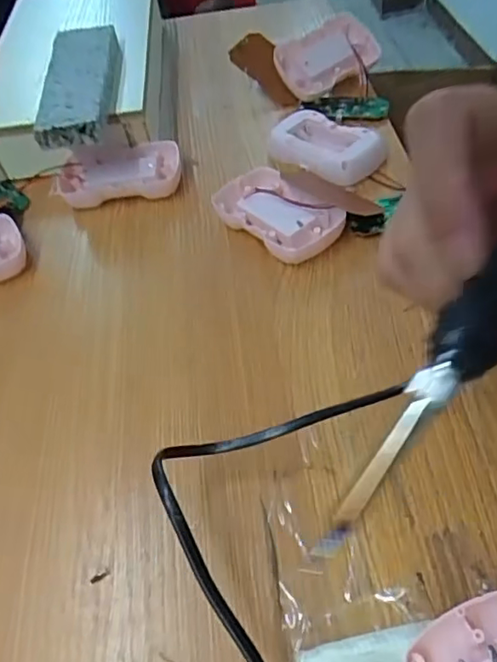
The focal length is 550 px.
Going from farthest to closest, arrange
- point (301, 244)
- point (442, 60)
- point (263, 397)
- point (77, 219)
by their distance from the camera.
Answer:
point (442, 60), point (77, 219), point (301, 244), point (263, 397)

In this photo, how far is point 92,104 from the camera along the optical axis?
0.403m

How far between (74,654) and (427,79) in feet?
3.499

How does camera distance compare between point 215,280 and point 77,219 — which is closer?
point 215,280

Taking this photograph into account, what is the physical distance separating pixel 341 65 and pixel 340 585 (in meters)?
0.424

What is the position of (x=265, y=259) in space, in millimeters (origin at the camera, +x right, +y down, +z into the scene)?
(12, -46, 367)

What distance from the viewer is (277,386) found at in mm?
298

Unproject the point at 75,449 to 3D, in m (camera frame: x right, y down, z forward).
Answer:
(-0.089, 0.062, 0.292)

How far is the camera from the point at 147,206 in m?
0.422

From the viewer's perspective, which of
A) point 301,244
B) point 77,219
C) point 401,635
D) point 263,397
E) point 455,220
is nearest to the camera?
point 455,220

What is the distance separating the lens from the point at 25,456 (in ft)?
0.965

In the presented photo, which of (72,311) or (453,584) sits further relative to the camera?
(72,311)

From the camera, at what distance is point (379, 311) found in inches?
12.75

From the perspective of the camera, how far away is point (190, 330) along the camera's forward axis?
1.120ft

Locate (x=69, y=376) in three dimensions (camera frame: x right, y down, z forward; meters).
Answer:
(-0.101, 0.027, 0.323)

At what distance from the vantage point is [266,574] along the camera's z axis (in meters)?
0.231

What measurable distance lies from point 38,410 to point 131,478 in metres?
0.077

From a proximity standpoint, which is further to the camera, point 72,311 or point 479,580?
point 72,311

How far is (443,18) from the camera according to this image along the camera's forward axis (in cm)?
229.9

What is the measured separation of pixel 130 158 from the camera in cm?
43.7

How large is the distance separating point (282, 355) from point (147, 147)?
0.720 feet

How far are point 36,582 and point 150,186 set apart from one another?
0.274 meters

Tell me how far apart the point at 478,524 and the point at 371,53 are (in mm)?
424
